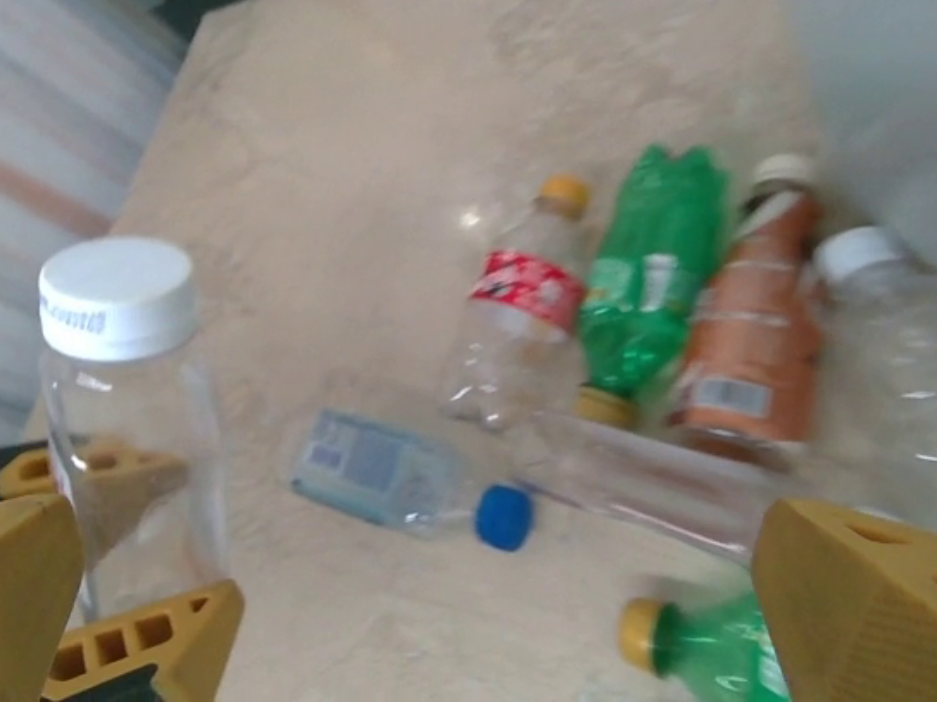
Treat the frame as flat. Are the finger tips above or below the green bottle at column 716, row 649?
above
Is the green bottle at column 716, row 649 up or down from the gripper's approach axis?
down
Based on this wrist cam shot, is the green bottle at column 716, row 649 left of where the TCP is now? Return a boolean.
false
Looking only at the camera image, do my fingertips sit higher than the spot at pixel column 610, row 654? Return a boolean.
true
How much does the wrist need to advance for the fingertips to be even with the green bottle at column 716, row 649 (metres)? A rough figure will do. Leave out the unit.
0.11
